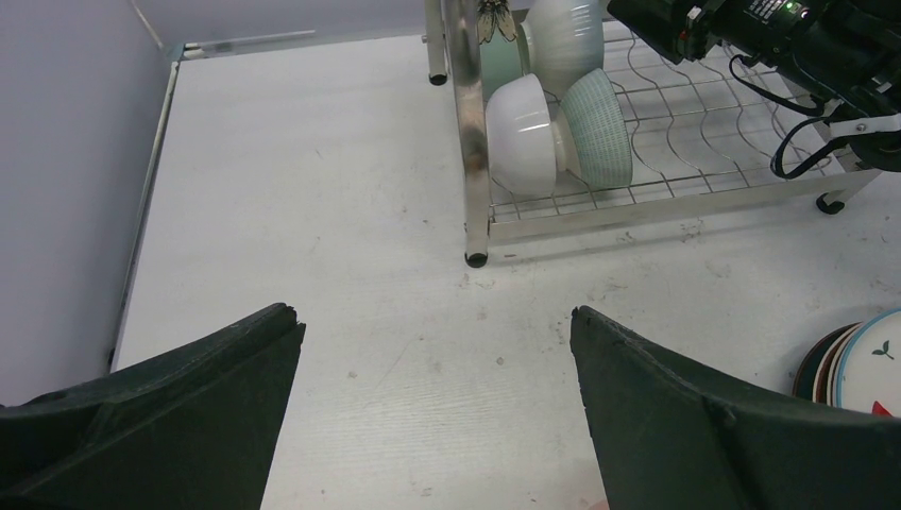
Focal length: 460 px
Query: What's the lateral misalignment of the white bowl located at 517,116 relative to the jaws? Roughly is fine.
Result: right: 60mm
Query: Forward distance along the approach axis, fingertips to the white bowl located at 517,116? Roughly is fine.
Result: around 254mm
